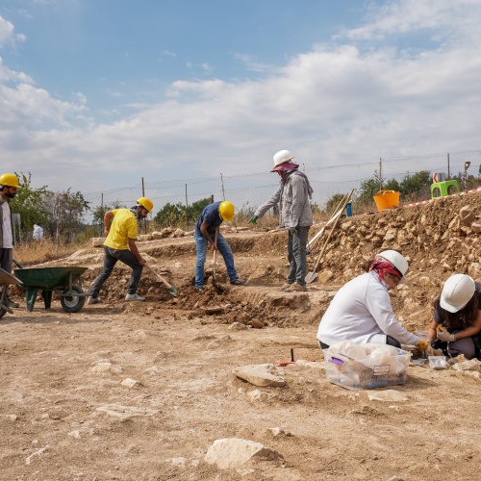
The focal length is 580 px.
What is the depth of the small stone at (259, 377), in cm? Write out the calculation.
Endpoints: (234, 374), (282, 376)
Physical size ~ 35.7 cm
Size in pixels = sqrt((282 - 234)**2 + (376 - 374)**2) = 48 px
Depth = focal length * physical size / size in pixels = 580 * 35.7 / 48 = 431.4 cm
